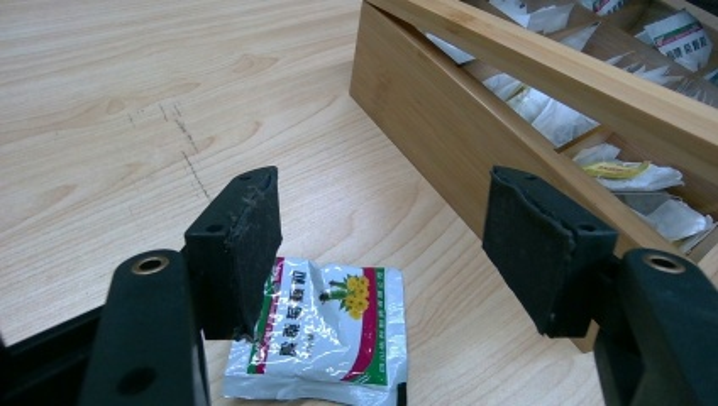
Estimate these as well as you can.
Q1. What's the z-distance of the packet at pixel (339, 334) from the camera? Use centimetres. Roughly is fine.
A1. I'd estimate 17 cm.

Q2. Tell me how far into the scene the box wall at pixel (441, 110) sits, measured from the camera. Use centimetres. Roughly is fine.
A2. Roughly 21 cm from the viewpoint.

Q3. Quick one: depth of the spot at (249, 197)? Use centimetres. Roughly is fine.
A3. It's roughly 9 cm from the lens.

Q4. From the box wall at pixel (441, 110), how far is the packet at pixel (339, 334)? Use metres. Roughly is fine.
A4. About 0.13 m apart.

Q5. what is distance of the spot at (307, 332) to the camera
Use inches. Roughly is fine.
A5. Roughly 7 in.

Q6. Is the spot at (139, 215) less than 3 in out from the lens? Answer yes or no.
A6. no

